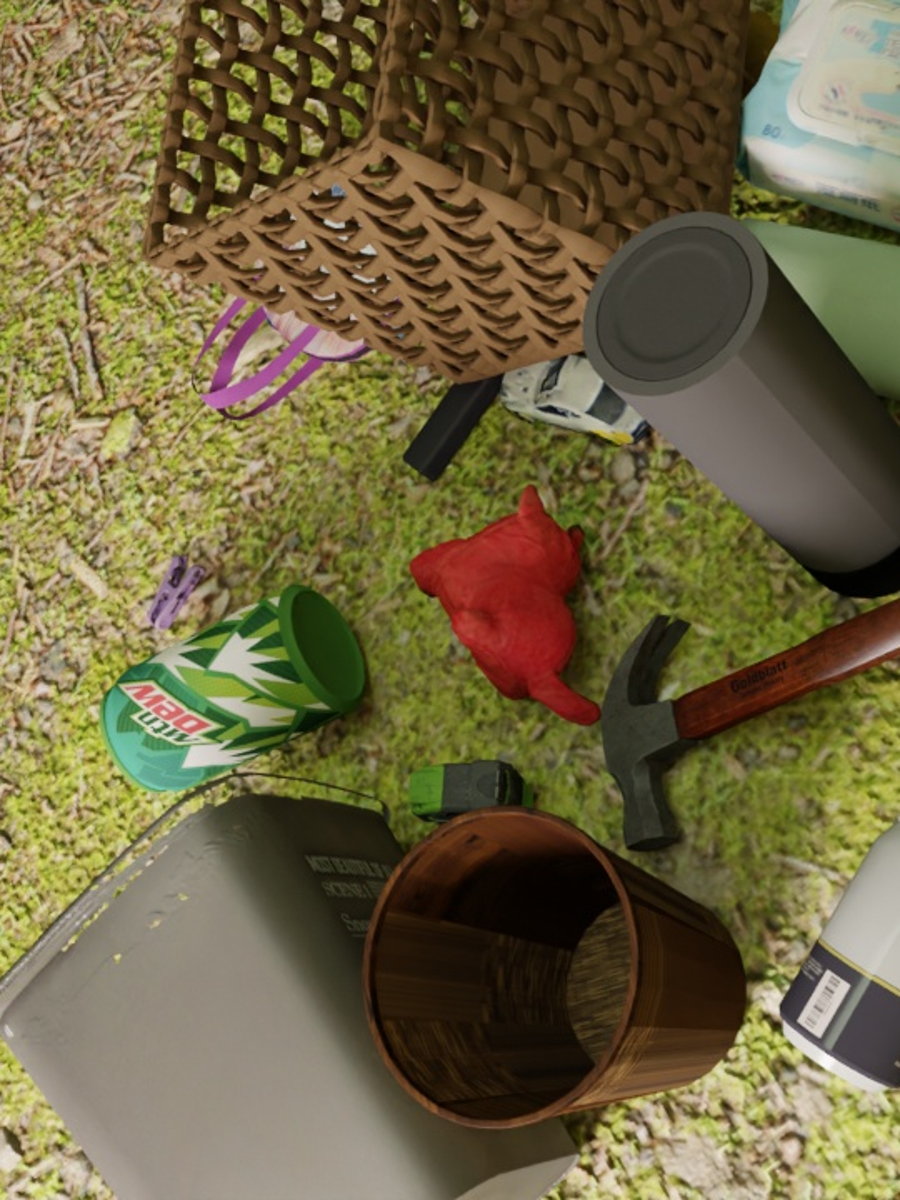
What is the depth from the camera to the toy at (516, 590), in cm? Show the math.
Edge pixels: (458, 538), (596, 722)
True size across the view ≈ 12.5 cm
Size in pixels = √((596 − 458)² + (722 − 538)²) = 230 px
Focal length ≈ 1530 px
Distance = focal length × true size ÷ size in pixels = 1530 × 12.5 ÷ 230 = 83.2 cm
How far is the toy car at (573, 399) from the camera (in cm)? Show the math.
Edge pixels: (500, 386), (648, 427)
True size across the view ≈ 8.9 cm
Size in pixels = √((648 − 500)² + (427 − 386)²) = 154 px
Distance = focal length × true size ÷ size in pixels = 1530 × 8.9 ÷ 154 = 88.4 cm
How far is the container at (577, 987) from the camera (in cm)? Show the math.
Edge pixels: (363, 968), (744, 968)
True size across the view ≈ 17.7 cm
Size in pixels = 744 − 363 = 381 px
Distance = focal length × true size ÷ size in pixels = 1530 × 17.7 ÷ 381 = 71.1 cm
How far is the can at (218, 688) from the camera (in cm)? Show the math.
Edge pixels: (113, 753), (354, 631)
True size across the view ≈ 16.1 cm
Size in pixels = √((354 − 113)² + (753 − 631)²) = 270 px
Distance = focal length × true size ÷ size in pixels = 1530 × 16.1 ÷ 270 = 91.2 cm
